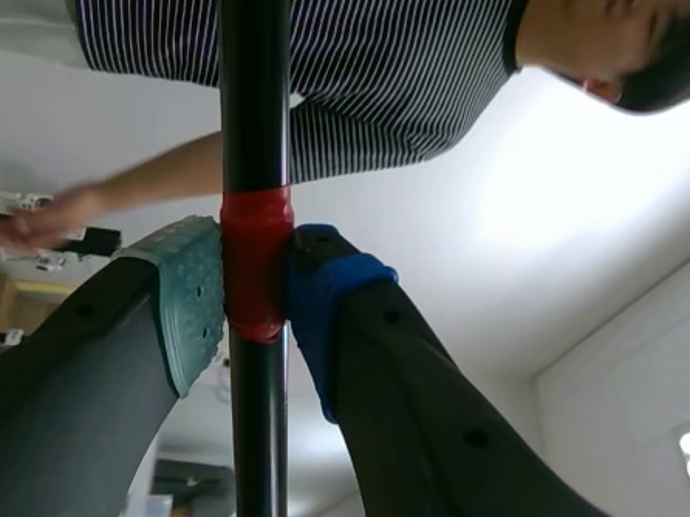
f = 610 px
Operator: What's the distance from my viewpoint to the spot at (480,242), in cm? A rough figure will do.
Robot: It's about 206 cm away.
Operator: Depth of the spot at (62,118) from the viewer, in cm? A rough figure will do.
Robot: It's about 158 cm away.
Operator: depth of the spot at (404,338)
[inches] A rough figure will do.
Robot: 3 in.
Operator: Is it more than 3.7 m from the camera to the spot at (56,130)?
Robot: No.
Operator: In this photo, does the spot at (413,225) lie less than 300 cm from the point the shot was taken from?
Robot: Yes.
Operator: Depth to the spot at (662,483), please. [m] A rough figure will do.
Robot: Close to 2.11 m.
